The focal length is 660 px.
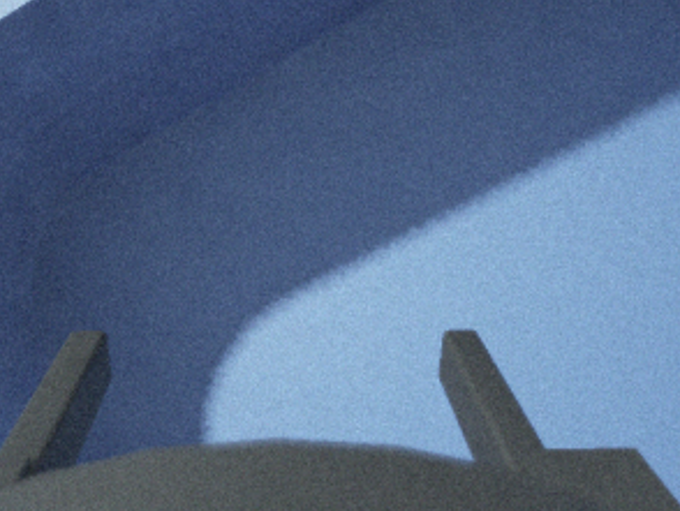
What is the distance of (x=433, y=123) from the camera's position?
0.677 ft

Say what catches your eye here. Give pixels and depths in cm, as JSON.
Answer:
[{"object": "bin", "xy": [426, 169], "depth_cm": 20.3}]

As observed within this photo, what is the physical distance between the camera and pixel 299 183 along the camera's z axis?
21.1 cm

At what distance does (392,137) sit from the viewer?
208 mm

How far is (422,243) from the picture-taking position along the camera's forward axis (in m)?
0.198

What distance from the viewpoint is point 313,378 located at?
0.196 m

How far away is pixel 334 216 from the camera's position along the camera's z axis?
8.11 inches

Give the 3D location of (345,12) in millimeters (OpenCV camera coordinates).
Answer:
(2, -78, 216)

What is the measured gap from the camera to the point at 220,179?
0.713ft

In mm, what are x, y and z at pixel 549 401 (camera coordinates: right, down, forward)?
(57, 40, 181)

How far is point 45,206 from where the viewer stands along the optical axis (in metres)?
0.223

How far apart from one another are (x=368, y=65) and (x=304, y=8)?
27 mm
